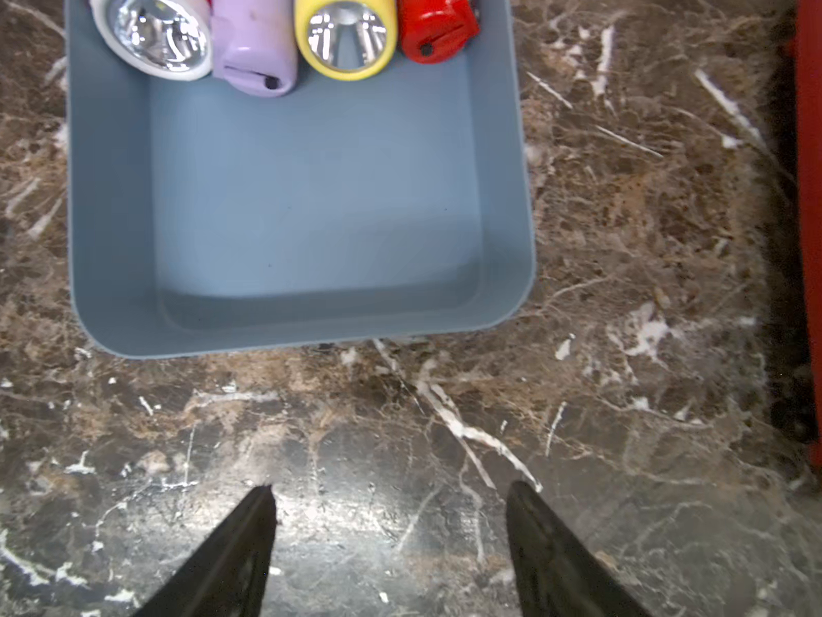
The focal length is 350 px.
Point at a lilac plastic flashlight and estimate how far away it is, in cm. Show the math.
Position in the image: (255, 52)
Endpoints: (213, 48), (296, 48)
Size in pixels = 296 - 213 = 83 px
Real size ≈ 3.5 cm
Distance = focal length * real size / size in pixels = 350 * 3.5 / 83 = 14.8 cm
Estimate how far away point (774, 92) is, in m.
0.195
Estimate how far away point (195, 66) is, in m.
0.165
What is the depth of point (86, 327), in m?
0.133
